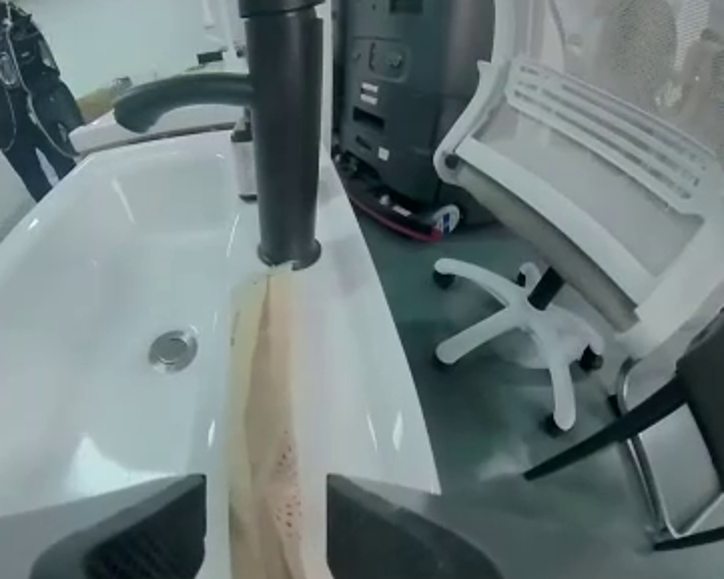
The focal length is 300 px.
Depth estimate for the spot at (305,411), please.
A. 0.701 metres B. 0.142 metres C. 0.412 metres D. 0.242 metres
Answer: B
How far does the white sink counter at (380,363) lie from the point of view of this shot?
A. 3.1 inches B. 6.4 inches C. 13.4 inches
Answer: B
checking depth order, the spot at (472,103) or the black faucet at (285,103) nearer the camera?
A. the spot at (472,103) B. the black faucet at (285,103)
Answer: B
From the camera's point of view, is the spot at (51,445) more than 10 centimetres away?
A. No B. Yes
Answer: B
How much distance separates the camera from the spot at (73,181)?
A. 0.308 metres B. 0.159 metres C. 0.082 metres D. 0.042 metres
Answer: A
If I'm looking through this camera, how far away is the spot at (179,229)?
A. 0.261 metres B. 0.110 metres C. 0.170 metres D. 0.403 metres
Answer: D
